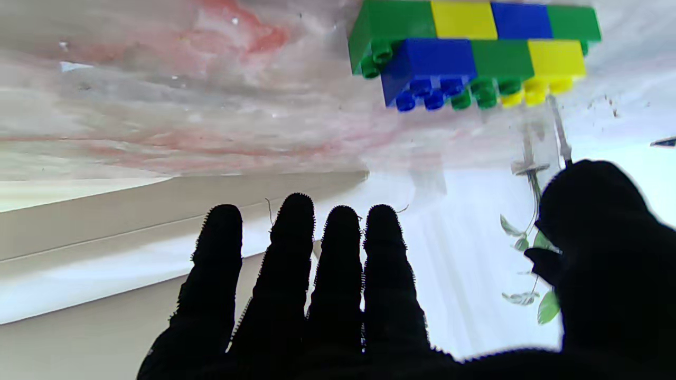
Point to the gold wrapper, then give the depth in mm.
no gold wrapper visible

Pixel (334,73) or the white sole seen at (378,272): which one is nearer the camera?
can't see any white sole

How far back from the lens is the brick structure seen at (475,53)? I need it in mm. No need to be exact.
about 131 mm

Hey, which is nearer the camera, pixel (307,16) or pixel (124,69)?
pixel (307,16)

